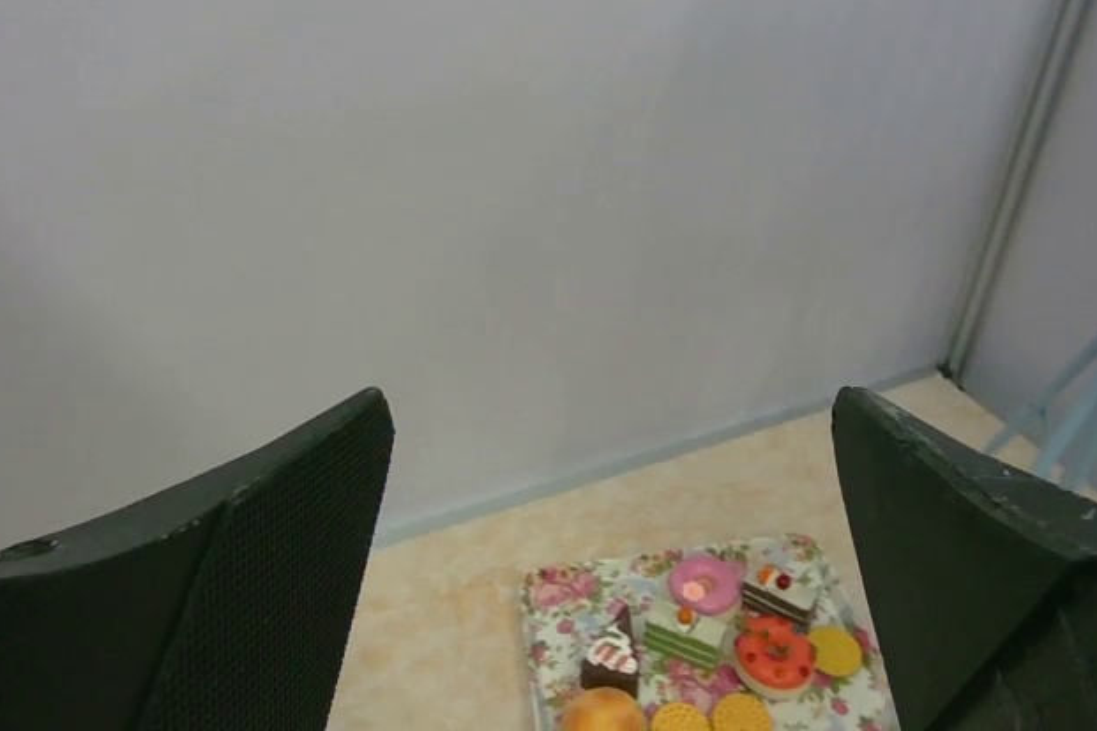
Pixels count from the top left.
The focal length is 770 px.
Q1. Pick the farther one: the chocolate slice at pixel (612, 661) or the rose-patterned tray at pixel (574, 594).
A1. rose-patterned tray

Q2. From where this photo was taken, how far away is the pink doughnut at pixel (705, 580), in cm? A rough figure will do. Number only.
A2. 69

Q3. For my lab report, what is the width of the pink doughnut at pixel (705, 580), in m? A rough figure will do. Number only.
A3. 0.06

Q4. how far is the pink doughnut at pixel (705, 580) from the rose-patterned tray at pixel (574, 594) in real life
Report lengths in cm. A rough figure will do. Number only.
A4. 12

